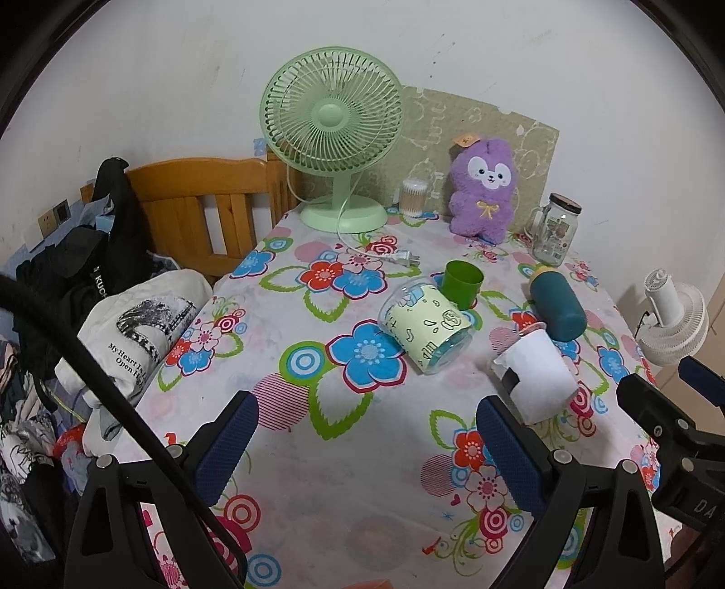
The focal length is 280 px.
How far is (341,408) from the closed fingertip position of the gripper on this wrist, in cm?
12.2

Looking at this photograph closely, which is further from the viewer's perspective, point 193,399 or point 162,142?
point 162,142

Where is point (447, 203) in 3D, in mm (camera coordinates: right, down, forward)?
(189, -260, 587)

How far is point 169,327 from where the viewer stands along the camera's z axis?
1.375 feet

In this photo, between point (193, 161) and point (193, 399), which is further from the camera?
point (193, 161)

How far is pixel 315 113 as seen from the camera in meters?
0.308

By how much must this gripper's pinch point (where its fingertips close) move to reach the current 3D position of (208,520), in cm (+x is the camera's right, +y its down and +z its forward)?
(-4.4, 2.2, -7.8)

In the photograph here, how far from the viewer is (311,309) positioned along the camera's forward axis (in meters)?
0.334

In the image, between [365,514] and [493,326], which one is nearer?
[365,514]

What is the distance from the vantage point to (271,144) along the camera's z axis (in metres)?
0.361

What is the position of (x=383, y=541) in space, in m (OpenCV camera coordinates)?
(0.013, 0.166, 0.155)

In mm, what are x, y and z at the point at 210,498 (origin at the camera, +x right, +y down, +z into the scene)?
(-47, 54, 61)

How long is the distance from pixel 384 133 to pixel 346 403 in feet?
1.213

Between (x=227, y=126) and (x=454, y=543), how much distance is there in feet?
2.697

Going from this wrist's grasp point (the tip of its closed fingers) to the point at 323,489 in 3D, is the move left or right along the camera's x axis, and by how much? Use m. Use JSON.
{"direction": "left", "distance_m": 0.032}

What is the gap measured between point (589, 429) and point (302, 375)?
1.067 ft

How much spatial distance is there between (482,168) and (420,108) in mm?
183

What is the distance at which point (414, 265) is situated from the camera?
1.389ft

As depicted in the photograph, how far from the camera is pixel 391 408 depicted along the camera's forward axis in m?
0.244

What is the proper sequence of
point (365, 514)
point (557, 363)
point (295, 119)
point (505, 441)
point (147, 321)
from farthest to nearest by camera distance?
point (147, 321) → point (295, 119) → point (557, 363) → point (365, 514) → point (505, 441)

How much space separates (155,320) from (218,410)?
317 mm

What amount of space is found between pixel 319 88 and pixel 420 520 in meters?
0.498

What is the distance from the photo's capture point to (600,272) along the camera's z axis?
600 millimetres

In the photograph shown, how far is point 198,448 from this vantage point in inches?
2.62

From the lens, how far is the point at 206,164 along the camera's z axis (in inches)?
21.03

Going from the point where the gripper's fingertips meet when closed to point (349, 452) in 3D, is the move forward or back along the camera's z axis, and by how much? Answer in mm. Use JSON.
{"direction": "forward", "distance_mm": 80}

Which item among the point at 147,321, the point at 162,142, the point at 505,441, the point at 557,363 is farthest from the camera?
the point at 162,142
